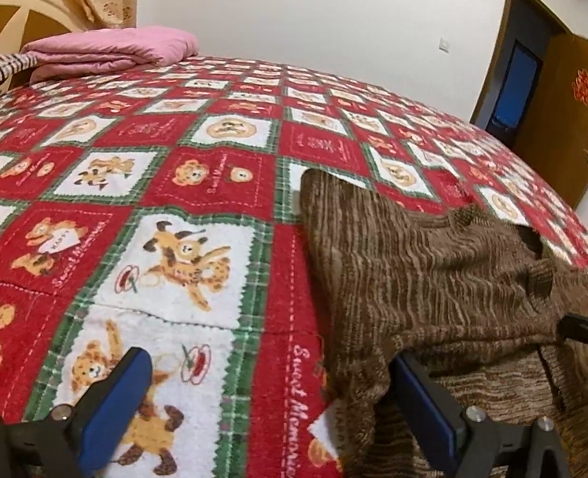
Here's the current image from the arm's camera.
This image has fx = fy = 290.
Which one is more distant from the lens: the folded pink blanket at pixel column 113, row 48 or point column 350, row 219? I think the folded pink blanket at pixel column 113, row 48.
Measure the folded pink blanket at pixel column 113, row 48 to point column 379, row 356, straight line. approx 84.9 cm
what is distance of point column 468, row 114 to the camera Estimated at 184.4 cm.
Tell me how far into the scene point column 116, row 41 sits, measured from the camera. That's 55.1 cm.
Which has the larger depth value, point column 226, row 33 or point column 379, row 356? Looks like point column 226, row 33.
Estimate depth: point column 28, row 164. Roughly 18.5 cm.
In this photo, does point column 167, row 130 lie less than 38 cm from the point the shot was taken from? yep
Please determine how far apart point column 167, row 130 and point column 28, row 164 are. Approximately 15.0 cm.
